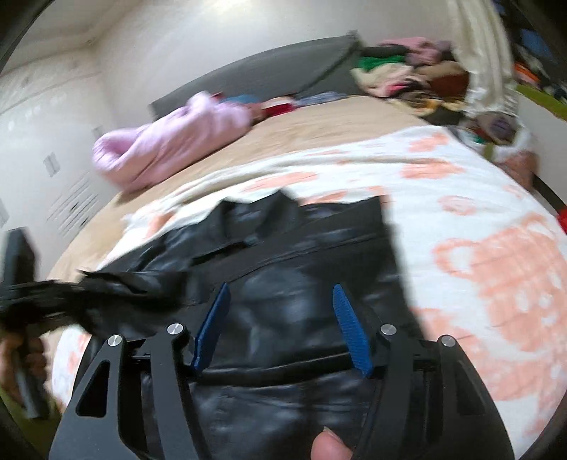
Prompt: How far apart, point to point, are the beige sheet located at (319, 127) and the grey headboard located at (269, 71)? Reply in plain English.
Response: Measured point to point, the beige sheet located at (319, 127) and the grey headboard located at (269, 71) are 1228 mm apart.

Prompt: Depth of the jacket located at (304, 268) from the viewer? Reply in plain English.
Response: The photo places the jacket located at (304, 268) at a depth of 243 mm.

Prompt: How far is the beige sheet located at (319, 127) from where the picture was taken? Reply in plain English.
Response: The beige sheet located at (319, 127) lies at roughly 844 mm from the camera.

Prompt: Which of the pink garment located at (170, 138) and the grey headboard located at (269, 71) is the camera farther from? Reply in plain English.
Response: Of the two, the pink garment located at (170, 138) and the grey headboard located at (269, 71), the farther is the grey headboard.

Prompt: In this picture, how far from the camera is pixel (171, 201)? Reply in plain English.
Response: In this image, the depth of pixel (171, 201) is roughly 561 mm.

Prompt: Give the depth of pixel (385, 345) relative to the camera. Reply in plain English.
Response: Pixel (385, 345) appears at a camera distance of 64 mm.

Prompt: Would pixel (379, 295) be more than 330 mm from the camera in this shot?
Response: no

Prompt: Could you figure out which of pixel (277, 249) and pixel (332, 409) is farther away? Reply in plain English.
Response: Between pixel (277, 249) and pixel (332, 409), the greater distance from the camera belongs to pixel (277, 249).

